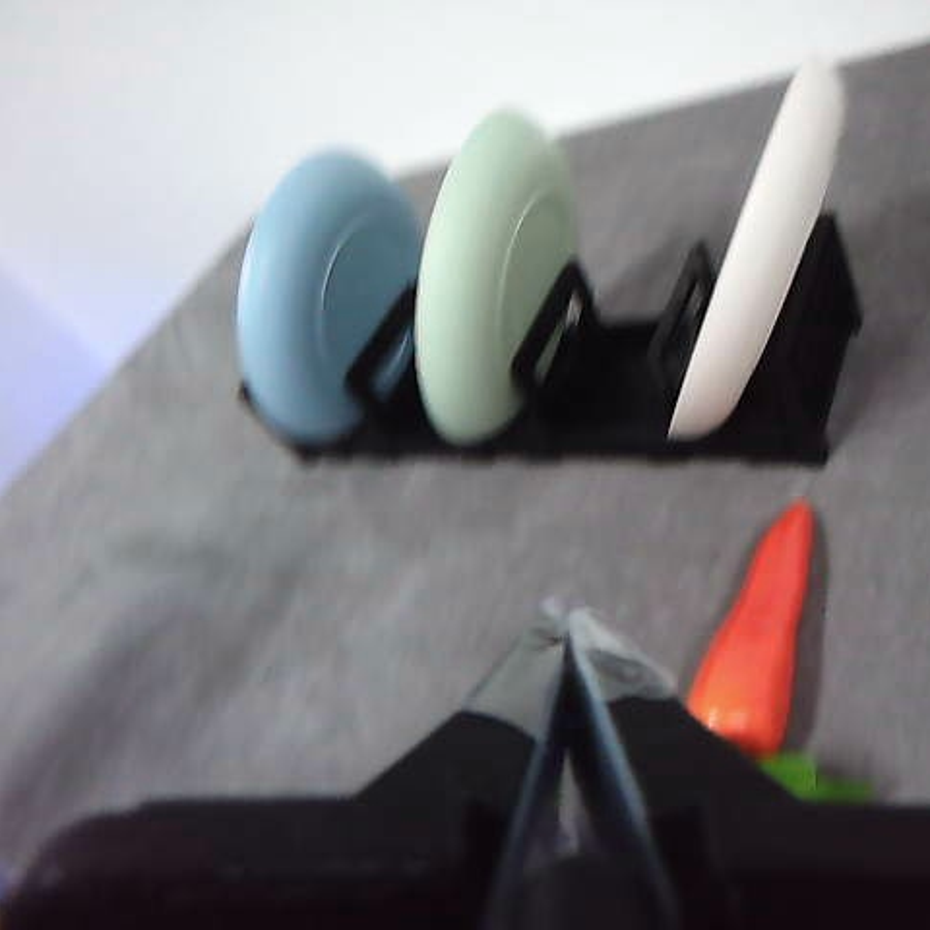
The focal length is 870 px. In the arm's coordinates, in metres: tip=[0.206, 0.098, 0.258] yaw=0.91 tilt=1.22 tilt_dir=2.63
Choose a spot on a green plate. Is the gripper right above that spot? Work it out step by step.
Green plate: at (498, 270)
Going straight down, the gripper lands: below the image
Error right in the image ≈ -0.082 m
Error up in the image ≈ 0.326 m
Image right, in the arm's axes = (cos(yaw), sin(yaw)) = (cos(0.91), sin(0.91)) = (0.614, 0.790)
Image up, in the arm's axes = (-sin(yaw), cos(yaw)) = (-0.790, 0.614)
Move = error right × image right + error up × image up = -0.082 × (0.614, 0.790) + 0.326 × (-0.790, 0.614) = (-0.308, 0.135) m
Target = tip + move = (0.206, 0.098) + (-0.308, 0.135) = (-0.102, 0.233) m
Distance to move = √((-0.308)² + 0.135²) = 0.336 m
Lined up (within 0.02 m)? 0.336 ≥ 0.02, so no
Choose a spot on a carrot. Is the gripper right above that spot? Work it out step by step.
Carrot: at (758, 630)
Going straight down, the gripper lands: below the image
Error right in the image ≈ 0.006 m
Error up in the image ≈ 0.148 m
Image right, in the arm's axes = (cos(yaw), sin(yaw)) = (cos(0.91), sin(0.91)) = (0.614, 0.790)
Image up, in the arm's axes = (-sin(yaw), cos(yaw)) = (-0.790, 0.614)
Move = error right × image right + error up × image up = 0.006 × (0.614, 0.790) + 0.148 × (-0.790, 0.614) = (-0.113, 0.096) m
Target = tip + move = (0.206, 0.098) + (-0.113, 0.096) = (0.093, 0.194) m
Distance to move = √((-0.113)² + 0.096²) = 0.148 m
Lined up (within 0.02 m)? 0.148 ≥ 0.02, so no
